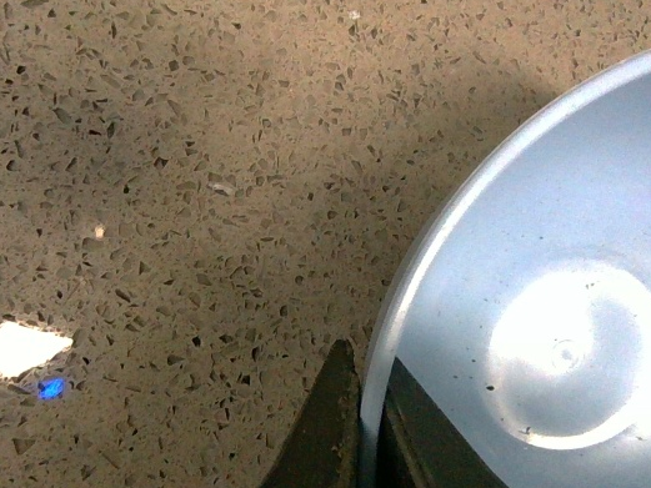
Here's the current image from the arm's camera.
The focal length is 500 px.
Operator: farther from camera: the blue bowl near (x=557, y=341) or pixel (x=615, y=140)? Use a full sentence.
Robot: Comparing the blue bowl near (x=557, y=341) with pixel (x=615, y=140), the object at greater depth is the blue bowl near (x=557, y=341).
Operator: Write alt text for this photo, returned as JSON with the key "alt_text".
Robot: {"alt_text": "Close-up from above of a pale bluish-white bowl at the right edge, with dark gripper fingers at its rim, on a brown speckled surface."}
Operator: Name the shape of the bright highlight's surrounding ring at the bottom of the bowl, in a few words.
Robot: Round, like a circle
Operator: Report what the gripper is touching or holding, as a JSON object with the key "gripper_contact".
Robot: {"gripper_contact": "the rim of a pale bowl"}
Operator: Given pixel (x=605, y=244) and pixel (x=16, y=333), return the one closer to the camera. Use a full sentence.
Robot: For pixel (x=605, y=244) versus pixel (x=16, y=333), closer to the camera is pixel (x=16, y=333).
